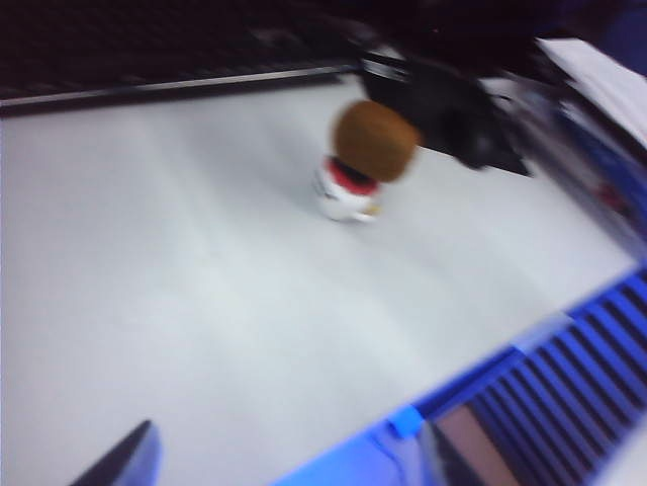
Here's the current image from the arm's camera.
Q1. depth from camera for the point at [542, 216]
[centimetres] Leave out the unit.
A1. 58.8

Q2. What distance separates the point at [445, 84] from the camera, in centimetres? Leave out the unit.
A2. 74.7

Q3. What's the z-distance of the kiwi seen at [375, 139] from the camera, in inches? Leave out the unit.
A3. 13.6

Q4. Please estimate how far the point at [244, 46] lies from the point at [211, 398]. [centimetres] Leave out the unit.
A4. 35.7

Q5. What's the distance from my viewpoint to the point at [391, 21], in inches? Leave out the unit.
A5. 31.5

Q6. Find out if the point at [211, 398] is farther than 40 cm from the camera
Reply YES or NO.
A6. NO.

